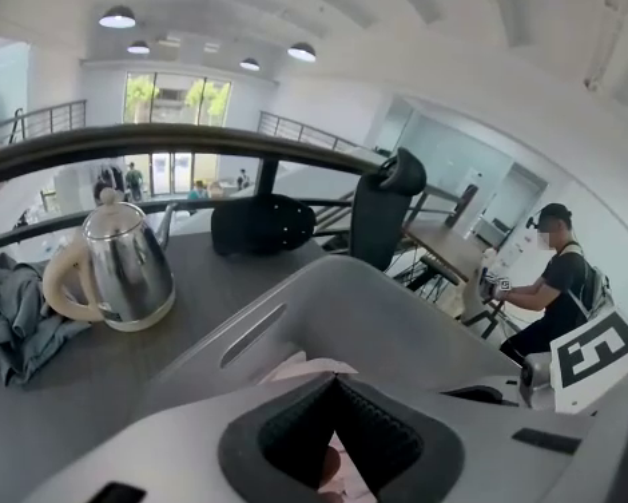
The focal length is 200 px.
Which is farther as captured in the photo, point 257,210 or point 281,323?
point 257,210

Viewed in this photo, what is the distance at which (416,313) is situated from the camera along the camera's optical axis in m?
0.202

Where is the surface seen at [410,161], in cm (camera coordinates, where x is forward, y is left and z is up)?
(69.6, -36.3, 35.5)

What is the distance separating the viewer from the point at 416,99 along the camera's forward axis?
287.9cm

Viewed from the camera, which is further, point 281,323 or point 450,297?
point 450,297

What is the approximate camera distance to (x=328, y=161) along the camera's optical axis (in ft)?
2.465

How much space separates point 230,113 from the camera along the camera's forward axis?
202.33 inches

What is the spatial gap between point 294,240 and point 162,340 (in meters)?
0.393

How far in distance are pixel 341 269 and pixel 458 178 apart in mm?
5005

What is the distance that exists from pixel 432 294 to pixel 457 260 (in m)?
1.037

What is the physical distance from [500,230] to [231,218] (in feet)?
19.799

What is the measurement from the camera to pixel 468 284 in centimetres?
113.7

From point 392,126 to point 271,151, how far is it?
15.552 ft

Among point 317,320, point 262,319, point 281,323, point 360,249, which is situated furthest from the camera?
point 360,249

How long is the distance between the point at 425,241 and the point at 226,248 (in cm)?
116.6

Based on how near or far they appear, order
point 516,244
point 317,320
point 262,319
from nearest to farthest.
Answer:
point 262,319
point 317,320
point 516,244

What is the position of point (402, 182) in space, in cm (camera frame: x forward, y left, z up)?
(70.0, -32.7, 26.4)

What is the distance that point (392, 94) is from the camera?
3.291 metres

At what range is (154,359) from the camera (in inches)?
9.87

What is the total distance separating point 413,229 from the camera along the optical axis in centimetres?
131.8

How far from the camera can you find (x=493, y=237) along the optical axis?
4.119 meters

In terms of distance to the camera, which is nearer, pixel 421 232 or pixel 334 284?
pixel 334 284

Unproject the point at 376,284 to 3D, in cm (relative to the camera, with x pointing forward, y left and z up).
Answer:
(21.3, -6.9, -3.6)
